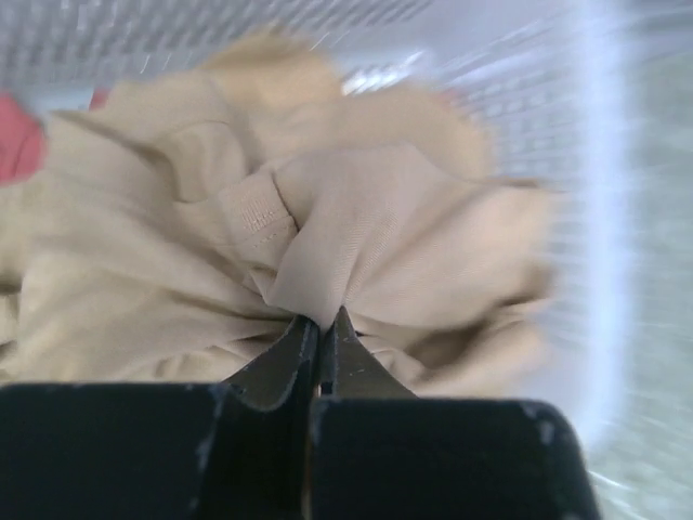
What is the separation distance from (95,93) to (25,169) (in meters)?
0.054

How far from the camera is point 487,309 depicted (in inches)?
8.22

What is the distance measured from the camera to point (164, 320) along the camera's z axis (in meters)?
0.147

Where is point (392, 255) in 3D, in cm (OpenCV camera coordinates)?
(1.9, -0.3, 17.1)

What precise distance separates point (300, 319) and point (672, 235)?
13.89 inches

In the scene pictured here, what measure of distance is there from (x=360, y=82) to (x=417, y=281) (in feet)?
0.461

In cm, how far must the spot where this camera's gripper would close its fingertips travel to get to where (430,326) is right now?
6.8

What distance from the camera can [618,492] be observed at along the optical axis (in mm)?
387

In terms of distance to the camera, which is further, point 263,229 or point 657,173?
point 657,173

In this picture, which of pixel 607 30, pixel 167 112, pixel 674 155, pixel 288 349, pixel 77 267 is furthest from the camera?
pixel 674 155

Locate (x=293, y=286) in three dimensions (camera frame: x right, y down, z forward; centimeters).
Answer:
(-1.6, 0.8, 13.5)

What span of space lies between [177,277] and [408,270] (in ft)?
0.293

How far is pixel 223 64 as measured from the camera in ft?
0.743

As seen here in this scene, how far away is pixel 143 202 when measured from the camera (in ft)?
0.527

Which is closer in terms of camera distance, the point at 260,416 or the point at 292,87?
the point at 260,416

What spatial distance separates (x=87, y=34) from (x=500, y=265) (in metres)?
0.226

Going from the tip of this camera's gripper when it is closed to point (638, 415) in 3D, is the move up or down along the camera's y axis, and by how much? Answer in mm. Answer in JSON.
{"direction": "down", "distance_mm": 118}

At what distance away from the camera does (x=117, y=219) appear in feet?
0.507

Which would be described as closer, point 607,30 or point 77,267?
point 77,267

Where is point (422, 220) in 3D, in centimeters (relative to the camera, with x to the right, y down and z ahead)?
(3.3, -1.8, 17.8)

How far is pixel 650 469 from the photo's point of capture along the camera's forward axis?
39.0 centimetres

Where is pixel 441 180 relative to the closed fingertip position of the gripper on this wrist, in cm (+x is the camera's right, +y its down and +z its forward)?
(4.8, -5.4, 3.6)

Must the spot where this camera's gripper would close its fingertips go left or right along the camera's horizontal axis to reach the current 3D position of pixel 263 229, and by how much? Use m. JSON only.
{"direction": "left", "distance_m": 0.024}

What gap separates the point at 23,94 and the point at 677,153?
1.426ft

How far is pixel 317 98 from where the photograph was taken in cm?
23.7

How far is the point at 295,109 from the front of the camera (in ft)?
0.723

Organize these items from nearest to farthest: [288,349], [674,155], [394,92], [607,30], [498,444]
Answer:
[498,444]
[288,349]
[394,92]
[607,30]
[674,155]
